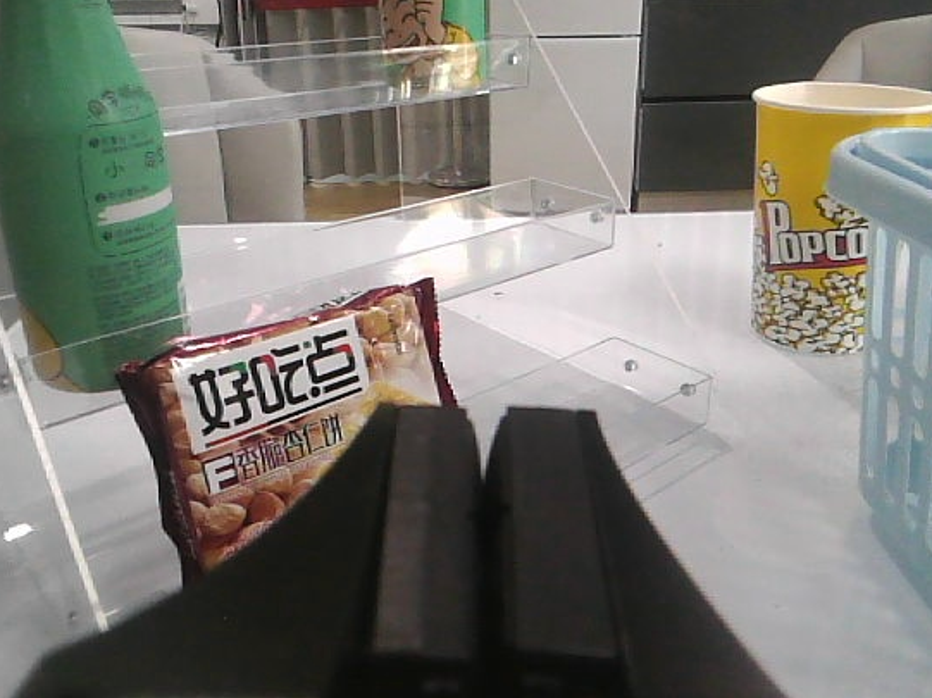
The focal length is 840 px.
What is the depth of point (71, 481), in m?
0.469
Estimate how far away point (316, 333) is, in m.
0.355
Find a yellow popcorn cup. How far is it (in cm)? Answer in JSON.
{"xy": [808, 236], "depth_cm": 57.1}
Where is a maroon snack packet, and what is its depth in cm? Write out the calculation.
Location: (247, 412)
Edges: (156, 468), (446, 380)
Apparent size = √((446 − 156)² + (468 − 380)²) = 303 px
Actual size ≈ 13.2 cm
Depth = focal length × actual size ÷ apparent size = 840 × 13.2 ÷ 303 = 36.6 cm
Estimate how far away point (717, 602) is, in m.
0.374
